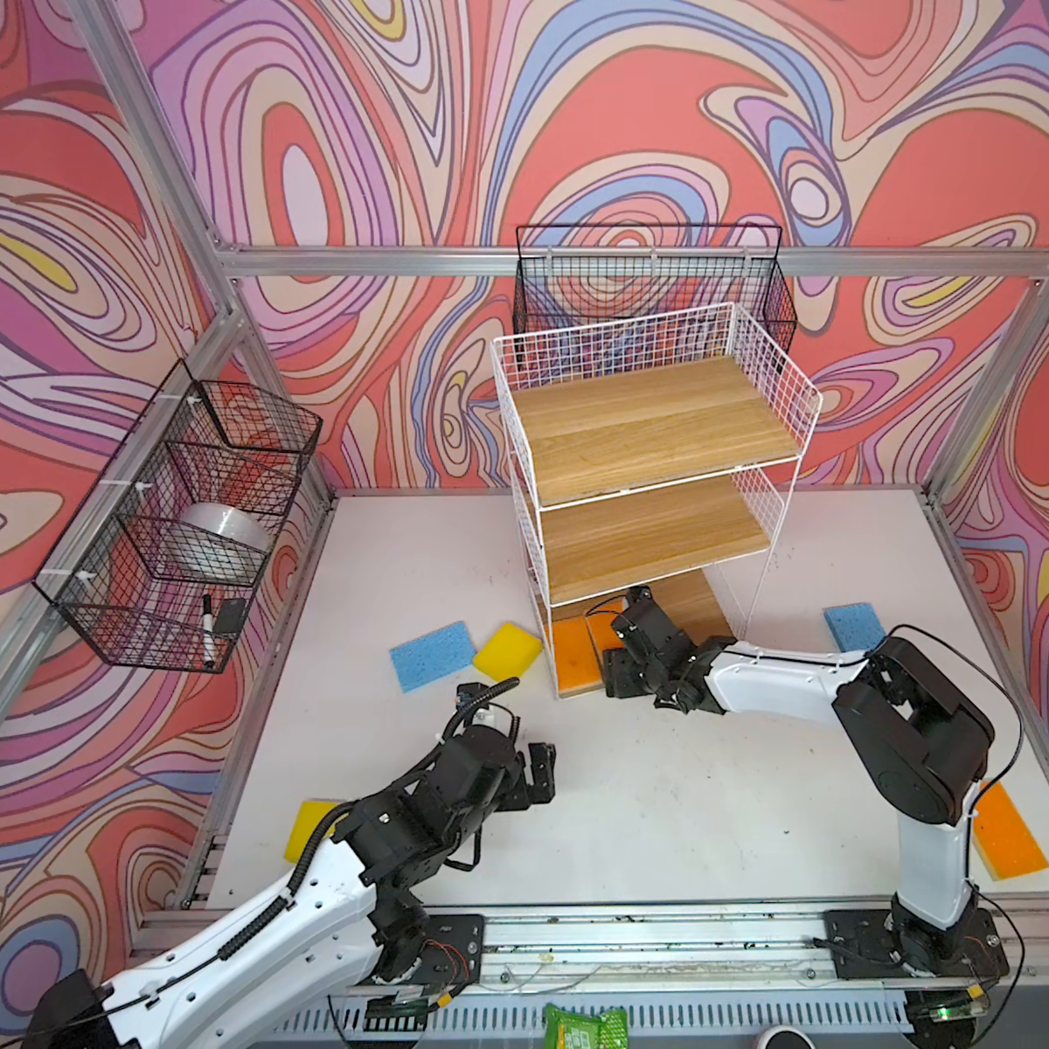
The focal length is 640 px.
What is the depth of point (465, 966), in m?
0.726
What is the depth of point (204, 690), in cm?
89.8
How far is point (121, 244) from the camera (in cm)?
75.8
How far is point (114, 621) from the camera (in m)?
0.641
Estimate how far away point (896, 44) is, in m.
0.766
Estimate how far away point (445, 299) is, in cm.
99.0
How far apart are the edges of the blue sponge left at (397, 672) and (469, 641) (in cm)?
11.6
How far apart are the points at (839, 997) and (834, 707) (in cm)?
42.6
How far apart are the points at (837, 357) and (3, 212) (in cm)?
106.7
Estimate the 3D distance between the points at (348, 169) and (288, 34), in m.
0.143
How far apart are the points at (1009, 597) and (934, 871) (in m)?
0.638
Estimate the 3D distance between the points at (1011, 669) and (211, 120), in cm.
139.0
